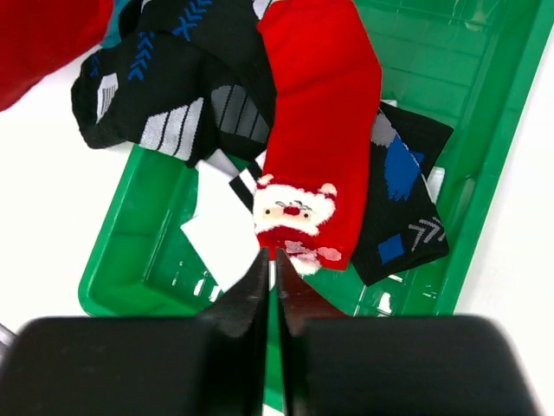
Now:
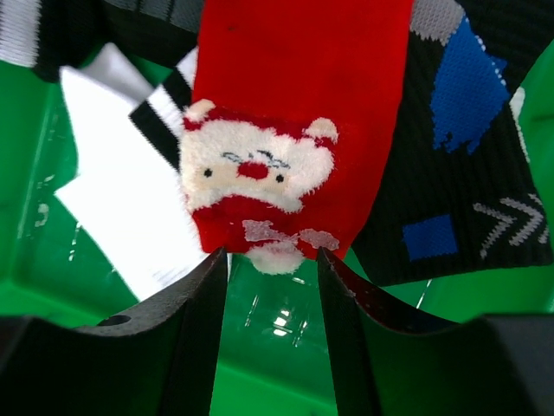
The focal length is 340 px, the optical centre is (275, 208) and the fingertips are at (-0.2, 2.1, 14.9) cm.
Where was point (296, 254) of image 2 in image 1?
[316, 262]
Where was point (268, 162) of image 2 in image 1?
[300, 206]
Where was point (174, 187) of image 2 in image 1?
[249, 222]
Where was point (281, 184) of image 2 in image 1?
[307, 218]
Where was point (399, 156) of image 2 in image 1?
[372, 204]
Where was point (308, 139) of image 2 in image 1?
[321, 194]
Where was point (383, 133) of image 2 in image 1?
[361, 191]
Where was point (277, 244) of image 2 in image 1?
[304, 255]
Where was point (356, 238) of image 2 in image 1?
[353, 253]
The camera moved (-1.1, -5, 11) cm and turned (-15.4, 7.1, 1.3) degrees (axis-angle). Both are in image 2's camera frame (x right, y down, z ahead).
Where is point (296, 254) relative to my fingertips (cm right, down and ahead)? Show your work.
In image 1: (316, 262)
Lens distortion: small
Without the rotation = (316, 262) rotated by (15.4, -7.1, -1.3) degrees = (273, 169)
Parallax in y = 169 - 254 = -85 px
Pixels from centre = 169 - 208 = -39 px
Depth = (focal length × move down - pixels from centre × move ahead) / parallax = (340 × (-5) - (-39) × 11) / (-85) = (-1700 - (-429)) / (-85) = -1271 / (-85) = 15.0 cm
Right of the camera = (x - centre x) × depth / focal length = (296 - 275) × 15.0 / 340 = 0.9 cm
Down from the camera = (y - centre y) × depth / focal length = (254 - 208) × 15.0 / 340 = 2.0 cm
From the fingertips = (right, down, depth) - fingertips = (0.9, 2.0, 15.0) - (-0.2, 2.1, 14.9) = (1.1, -0.1, 0.1) cm
Between the fingers? yes
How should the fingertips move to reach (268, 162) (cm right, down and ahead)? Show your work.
In image 1: (300, 206)
Lens distortion: small
Without the rotation = (300, 206) rotated by (15.4, -7.1, -1.3) degrees = (257, 112)
Parallax in y = 112 - 162 = -50 px
Pixels from centre = 112 - 208 = -96 px
Depth = (focal length × move down - pixels from centre × move ahead) / parallax = (340 × (-5) - (-96) × 11) / (-50) = (-1700 - (-1056)) / (-50) = -644 / (-50) = 12.9 cm
Right of the camera = (x - centre x) × depth / focal length = (268 - 275) × 12.9 / 340 = -0.3 cm
Down from the camera = (y - centre y) × depth / focal length = (162 - 208) × 12.9 / 340 = -1.7 cm
From the fingertips = (right, down, depth) - fingertips = (-0.3, -1.7, 12.9) - (-0.2, 2.1, 14.9) = (-0.1, -3.8, -2.0) cm
Between the fingers? no
